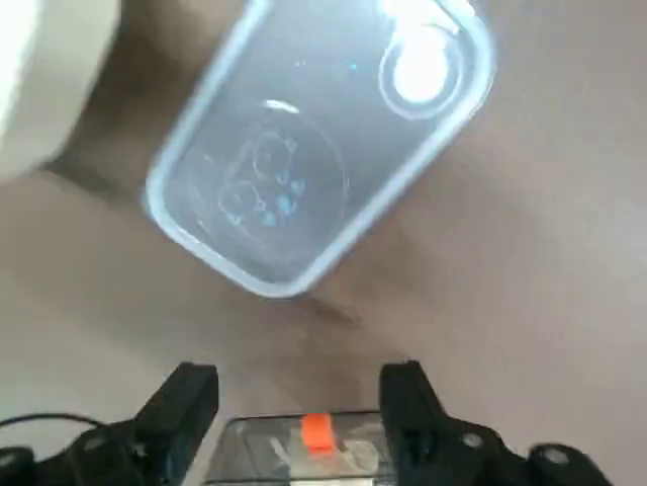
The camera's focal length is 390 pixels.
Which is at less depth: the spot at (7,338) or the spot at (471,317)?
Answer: the spot at (471,317)
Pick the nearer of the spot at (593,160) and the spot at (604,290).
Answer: the spot at (593,160)
